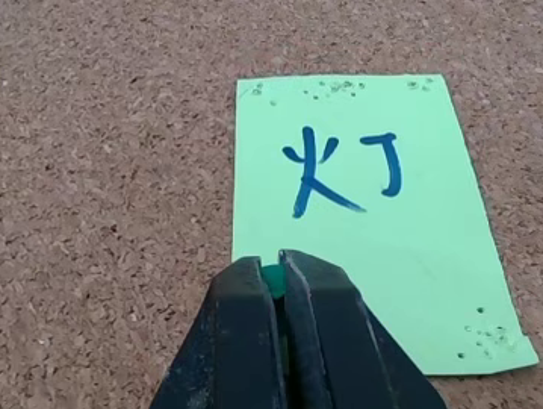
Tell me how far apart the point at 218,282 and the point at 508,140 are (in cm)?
8.1

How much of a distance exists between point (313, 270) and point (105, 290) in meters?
0.042

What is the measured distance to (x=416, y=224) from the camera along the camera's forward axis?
0.394ft

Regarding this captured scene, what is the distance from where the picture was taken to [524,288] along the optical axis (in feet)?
0.369

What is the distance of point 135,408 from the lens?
0.313ft

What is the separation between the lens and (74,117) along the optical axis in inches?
5.38

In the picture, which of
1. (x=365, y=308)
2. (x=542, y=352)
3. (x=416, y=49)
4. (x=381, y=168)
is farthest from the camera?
(x=416, y=49)

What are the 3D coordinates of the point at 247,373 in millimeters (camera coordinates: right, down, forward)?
(-3, 19, 67)

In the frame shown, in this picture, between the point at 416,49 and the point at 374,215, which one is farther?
the point at 416,49

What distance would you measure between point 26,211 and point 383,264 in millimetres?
73

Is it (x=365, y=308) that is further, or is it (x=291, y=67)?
(x=291, y=67)

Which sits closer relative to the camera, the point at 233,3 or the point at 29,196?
the point at 29,196

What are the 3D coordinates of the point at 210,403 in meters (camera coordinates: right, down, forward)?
(-0.007, 0.022, 0.064)

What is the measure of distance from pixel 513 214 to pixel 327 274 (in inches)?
2.05

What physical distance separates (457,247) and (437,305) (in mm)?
14

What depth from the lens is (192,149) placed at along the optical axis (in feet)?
0.431

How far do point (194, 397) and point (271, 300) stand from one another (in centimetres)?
2.0

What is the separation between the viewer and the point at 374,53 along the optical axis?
15.3 centimetres

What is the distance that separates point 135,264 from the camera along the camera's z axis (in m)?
0.112

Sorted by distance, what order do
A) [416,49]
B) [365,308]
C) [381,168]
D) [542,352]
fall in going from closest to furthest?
[365,308] < [542,352] < [381,168] < [416,49]

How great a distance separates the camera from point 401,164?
13.0 centimetres

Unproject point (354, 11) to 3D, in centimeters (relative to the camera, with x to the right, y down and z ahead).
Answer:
(2.2, -5.2, 16.4)

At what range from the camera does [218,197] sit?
0.123 metres
